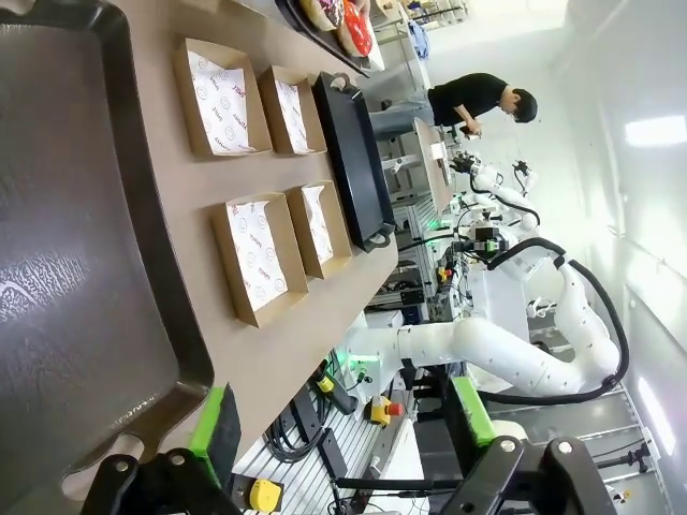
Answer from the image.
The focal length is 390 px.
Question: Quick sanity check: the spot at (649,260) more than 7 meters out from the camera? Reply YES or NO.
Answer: NO.

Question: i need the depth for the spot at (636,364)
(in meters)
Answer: About 3.197 meters from the camera.

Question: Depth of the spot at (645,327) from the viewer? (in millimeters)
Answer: Maybe 3007 millimeters.

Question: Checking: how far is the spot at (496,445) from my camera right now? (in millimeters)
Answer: Depth: 90 millimeters.

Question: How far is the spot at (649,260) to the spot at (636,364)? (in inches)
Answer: Straight line: 46.7 inches.

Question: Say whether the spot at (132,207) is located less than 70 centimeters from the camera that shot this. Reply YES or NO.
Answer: YES.

